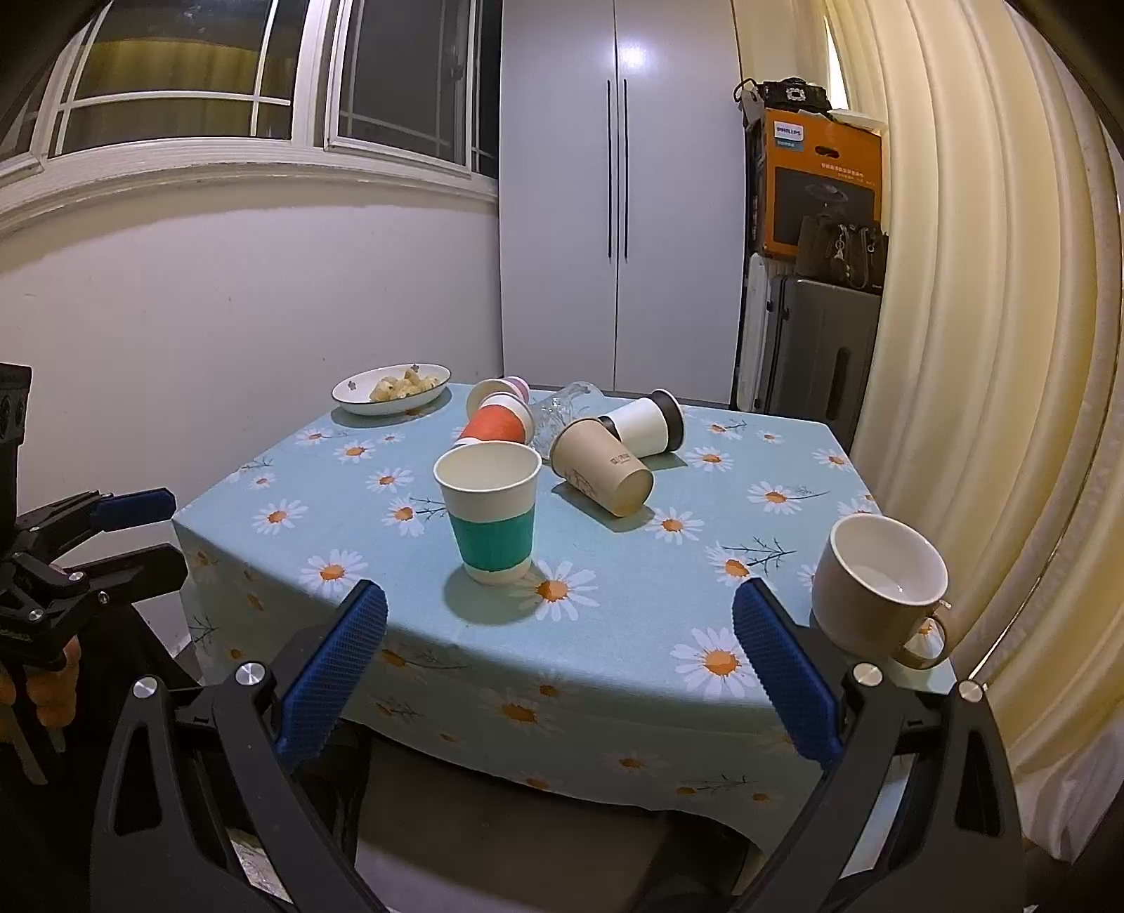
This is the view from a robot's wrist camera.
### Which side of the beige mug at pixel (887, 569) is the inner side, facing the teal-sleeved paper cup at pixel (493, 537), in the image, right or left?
Left

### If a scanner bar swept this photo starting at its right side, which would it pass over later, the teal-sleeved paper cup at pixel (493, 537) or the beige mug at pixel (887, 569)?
The teal-sleeved paper cup

